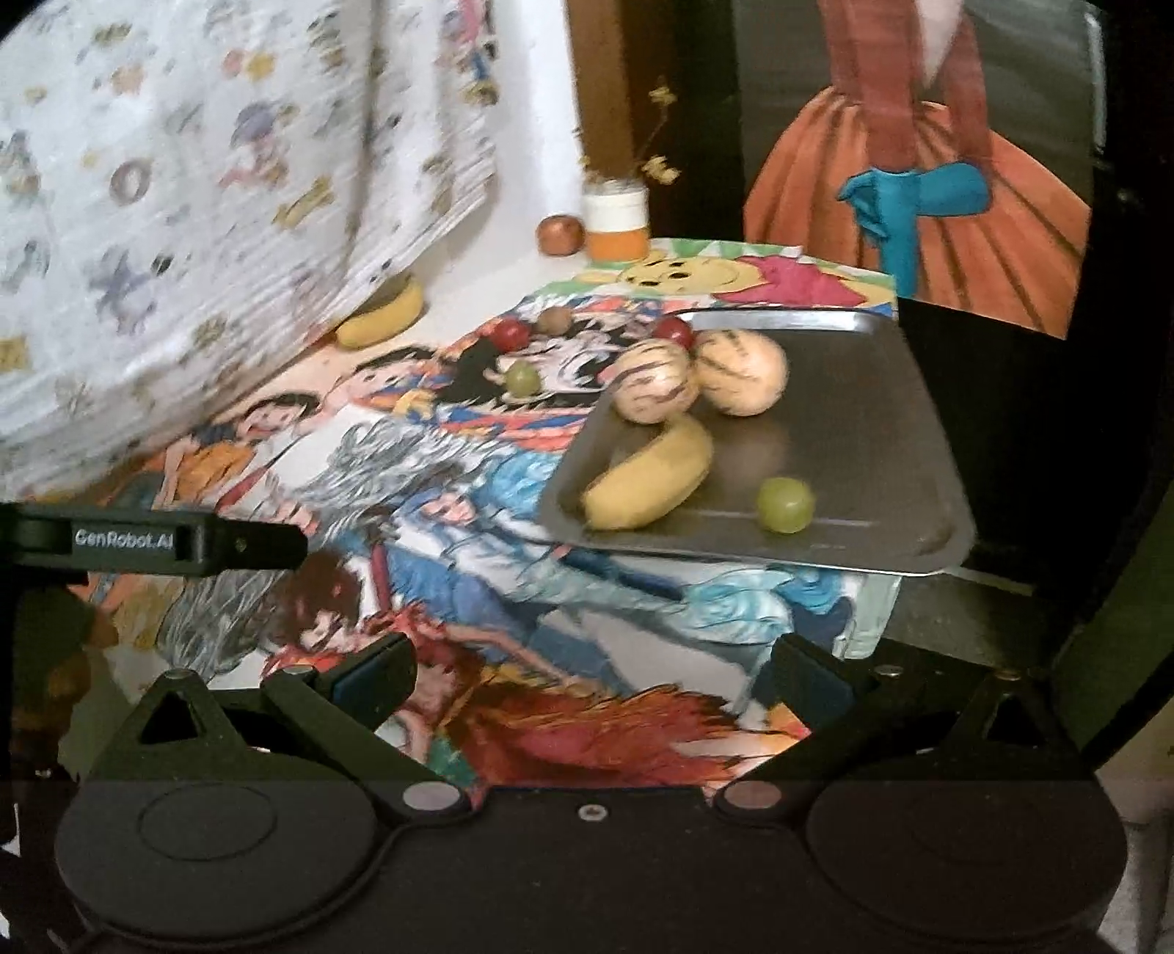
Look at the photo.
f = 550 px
the on-screen vertical direction for getting the banana seen at <658, 478> to the patterned cloth seen at <569, 664> is down
Since the tray seen at <853, 425> won't move, the patterned cloth seen at <569, 664> must go to the right in the image to meet it.
the location of the green fruit seen at <784, 498> relative to the banana seen at <658, 478>, in camera left/right, up/down, forward/back: 54 mm right, 9 mm down and 12 mm back
toward the tray seen at <853, 425>, the camera-relative depth direction for the patterned cloth seen at <569, 664>: farther
Along the image's vertical axis, the tray seen at <853, 425> is displaced from the patterned cloth seen at <569, 664> in this direction: up.
